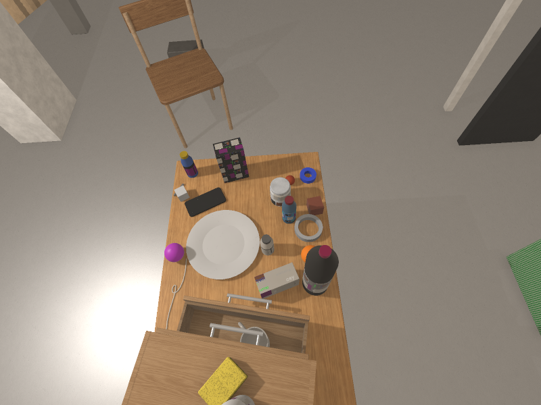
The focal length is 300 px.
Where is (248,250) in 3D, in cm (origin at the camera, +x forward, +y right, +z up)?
(108.0, -7.8, -16.9)

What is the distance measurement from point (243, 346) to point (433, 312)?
1381 millimetres

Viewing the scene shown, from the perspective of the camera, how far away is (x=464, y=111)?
236.9 cm

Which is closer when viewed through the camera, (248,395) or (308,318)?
(248,395)

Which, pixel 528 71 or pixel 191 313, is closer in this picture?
pixel 191 313

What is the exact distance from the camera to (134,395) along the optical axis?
669mm

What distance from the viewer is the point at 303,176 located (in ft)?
3.968

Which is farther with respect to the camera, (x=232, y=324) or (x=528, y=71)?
(x=528, y=71)

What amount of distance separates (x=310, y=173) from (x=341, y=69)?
6.066ft

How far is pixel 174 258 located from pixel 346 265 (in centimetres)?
112.7

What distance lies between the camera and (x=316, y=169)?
4.090ft

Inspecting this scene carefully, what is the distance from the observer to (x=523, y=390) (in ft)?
4.867

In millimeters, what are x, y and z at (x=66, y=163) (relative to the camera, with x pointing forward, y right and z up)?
(2307, -1548, 295)

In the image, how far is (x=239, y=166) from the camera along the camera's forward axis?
1.163 meters

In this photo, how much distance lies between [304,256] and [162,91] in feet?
5.064

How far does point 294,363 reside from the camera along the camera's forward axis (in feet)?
2.246

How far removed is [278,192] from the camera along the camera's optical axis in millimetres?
1088
